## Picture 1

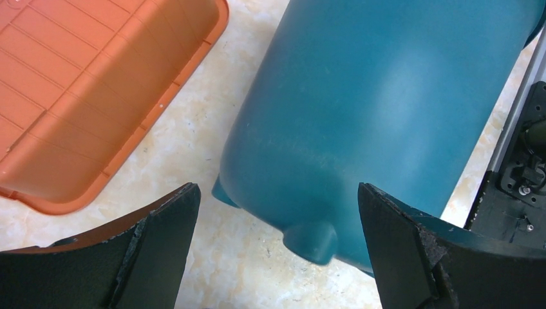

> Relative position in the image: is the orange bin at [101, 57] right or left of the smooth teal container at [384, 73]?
left
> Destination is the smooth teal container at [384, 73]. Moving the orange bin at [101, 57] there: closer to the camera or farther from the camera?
closer
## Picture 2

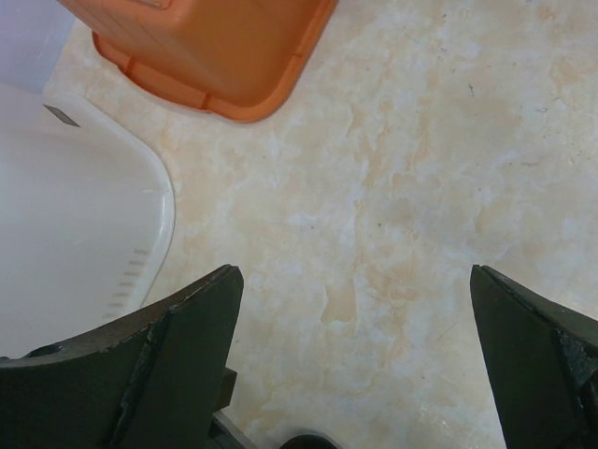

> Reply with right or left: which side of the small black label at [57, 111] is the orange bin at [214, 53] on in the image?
right
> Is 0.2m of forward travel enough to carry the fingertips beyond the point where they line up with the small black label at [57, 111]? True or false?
false
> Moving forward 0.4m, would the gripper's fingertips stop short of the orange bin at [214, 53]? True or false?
false
